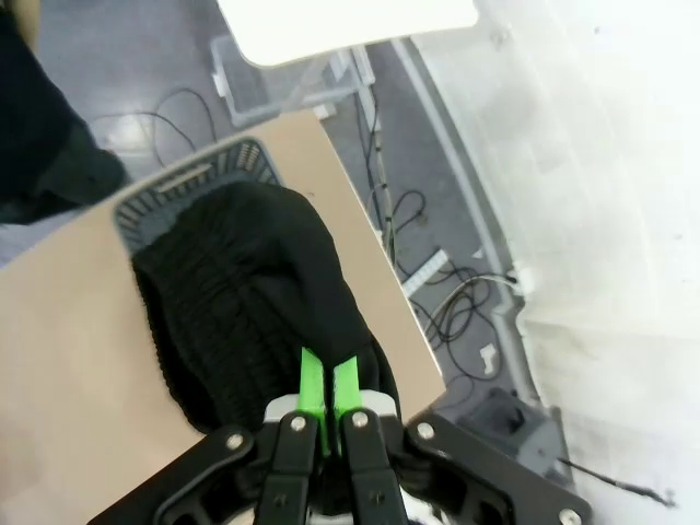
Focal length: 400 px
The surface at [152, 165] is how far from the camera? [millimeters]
Approximately 1348 millimeters.
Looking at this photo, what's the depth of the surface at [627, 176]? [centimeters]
Close to 110.8 centimeters.
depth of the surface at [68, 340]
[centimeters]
I'd estimate 51.0 centimeters.
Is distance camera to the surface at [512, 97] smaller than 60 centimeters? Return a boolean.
false
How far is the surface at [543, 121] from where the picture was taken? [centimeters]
Maybe 131.9 centimeters.
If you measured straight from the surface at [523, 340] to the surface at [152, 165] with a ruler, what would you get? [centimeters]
Looks like 190.2 centimeters.
